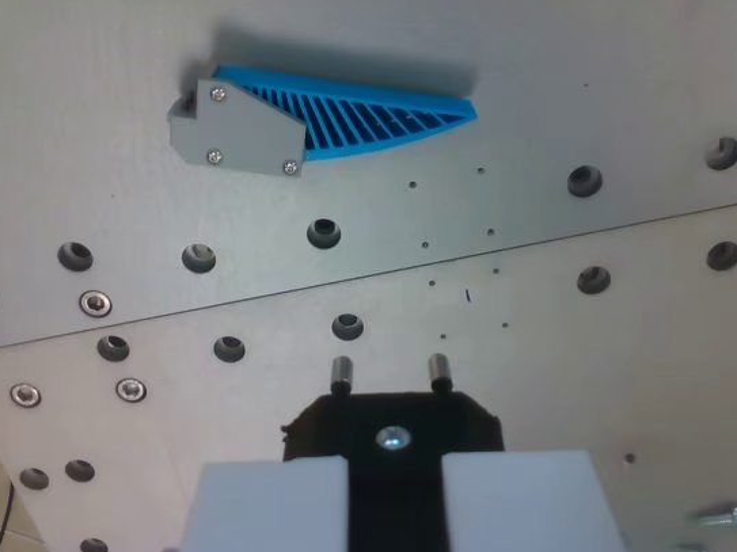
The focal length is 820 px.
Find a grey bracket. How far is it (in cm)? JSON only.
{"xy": [231, 130], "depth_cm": 37.8}
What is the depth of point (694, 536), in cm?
56.1
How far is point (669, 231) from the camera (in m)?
0.453
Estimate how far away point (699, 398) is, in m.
0.507
